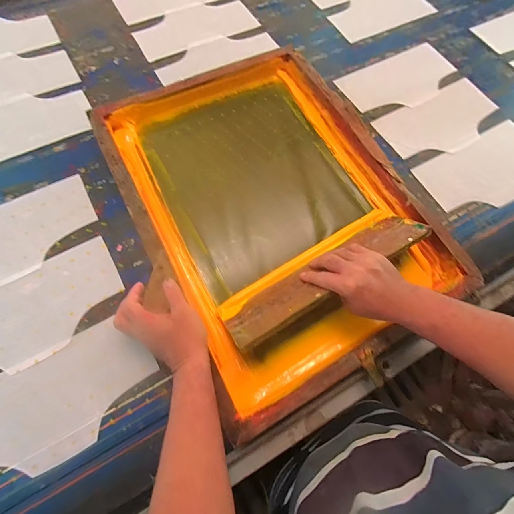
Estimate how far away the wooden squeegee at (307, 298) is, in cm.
48.0
